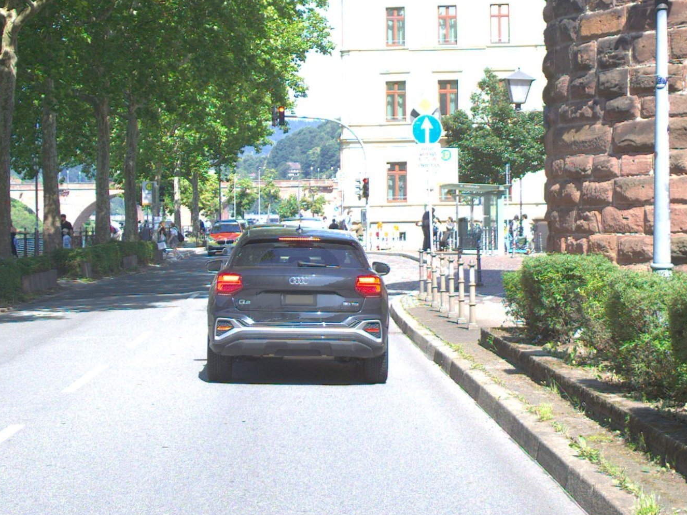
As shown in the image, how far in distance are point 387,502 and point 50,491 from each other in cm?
193

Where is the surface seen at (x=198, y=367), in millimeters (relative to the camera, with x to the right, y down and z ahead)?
(-1585, 1191, 19376)

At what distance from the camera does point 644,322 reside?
1207 centimetres

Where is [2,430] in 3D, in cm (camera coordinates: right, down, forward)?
(-255, 129, 1325)

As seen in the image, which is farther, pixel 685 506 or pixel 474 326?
pixel 474 326

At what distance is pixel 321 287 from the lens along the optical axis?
1656 centimetres

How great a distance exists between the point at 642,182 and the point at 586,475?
1693 cm

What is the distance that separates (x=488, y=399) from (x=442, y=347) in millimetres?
5766

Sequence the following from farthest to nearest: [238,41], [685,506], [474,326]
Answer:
[238,41], [474,326], [685,506]

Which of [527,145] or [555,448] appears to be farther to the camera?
[527,145]

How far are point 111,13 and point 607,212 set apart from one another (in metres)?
28.4

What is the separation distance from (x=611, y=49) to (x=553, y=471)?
55.6ft

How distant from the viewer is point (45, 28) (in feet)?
148

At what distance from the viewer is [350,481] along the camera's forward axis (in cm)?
1091

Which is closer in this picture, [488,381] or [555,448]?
[555,448]

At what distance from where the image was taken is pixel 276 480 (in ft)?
35.4

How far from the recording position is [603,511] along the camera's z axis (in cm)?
951

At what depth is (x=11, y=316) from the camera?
102 ft

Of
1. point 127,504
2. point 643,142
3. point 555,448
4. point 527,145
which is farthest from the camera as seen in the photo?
point 527,145

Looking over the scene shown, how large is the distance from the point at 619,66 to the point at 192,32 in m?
31.8

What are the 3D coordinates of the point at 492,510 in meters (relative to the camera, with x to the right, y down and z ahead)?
(0.81, 1.37, 9.73)

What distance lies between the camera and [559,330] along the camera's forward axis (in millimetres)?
17460

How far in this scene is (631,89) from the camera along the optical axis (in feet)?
88.4
